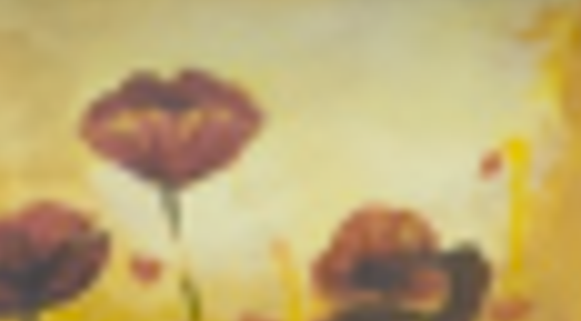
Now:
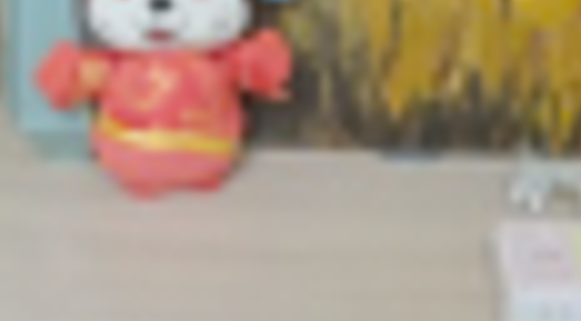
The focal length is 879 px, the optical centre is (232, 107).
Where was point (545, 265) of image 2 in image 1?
out of view
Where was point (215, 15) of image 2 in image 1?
out of view
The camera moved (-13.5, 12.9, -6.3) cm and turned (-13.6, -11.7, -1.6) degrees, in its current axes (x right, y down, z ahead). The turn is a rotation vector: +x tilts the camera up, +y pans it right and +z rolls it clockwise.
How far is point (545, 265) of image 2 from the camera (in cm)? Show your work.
Match in image 1: out of view, so can't triangulate
Depth by eye ≈ 50.8 cm
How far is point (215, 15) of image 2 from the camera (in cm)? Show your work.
Match in image 1: out of view, so can't triangulate
Depth by eye ≈ 59.9 cm
